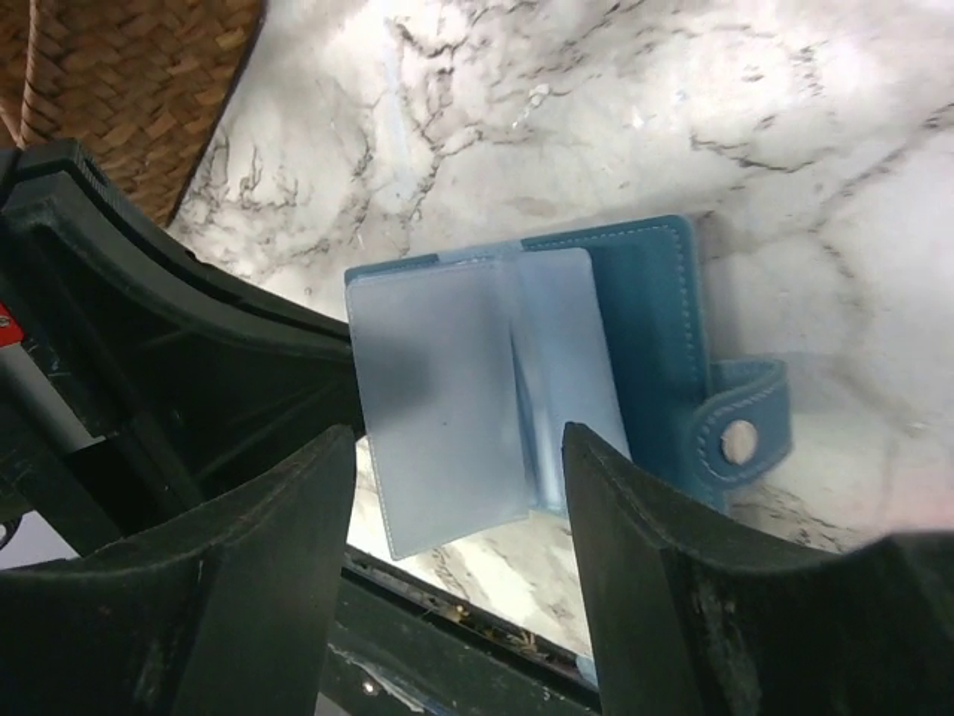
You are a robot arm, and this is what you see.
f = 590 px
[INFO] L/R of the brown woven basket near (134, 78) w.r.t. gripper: Left
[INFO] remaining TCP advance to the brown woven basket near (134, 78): 157 mm
